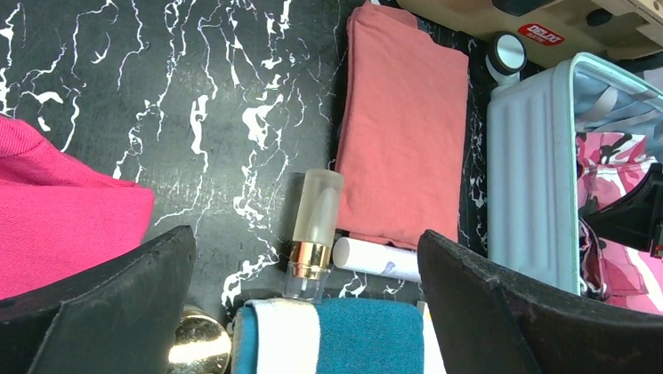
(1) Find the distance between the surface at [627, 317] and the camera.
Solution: roughly 0.066 meters
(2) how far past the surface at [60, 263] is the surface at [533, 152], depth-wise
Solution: roughly 0.215 meters
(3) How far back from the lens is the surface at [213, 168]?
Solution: roughly 0.326 meters
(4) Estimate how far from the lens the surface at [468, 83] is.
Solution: roughly 0.518 meters
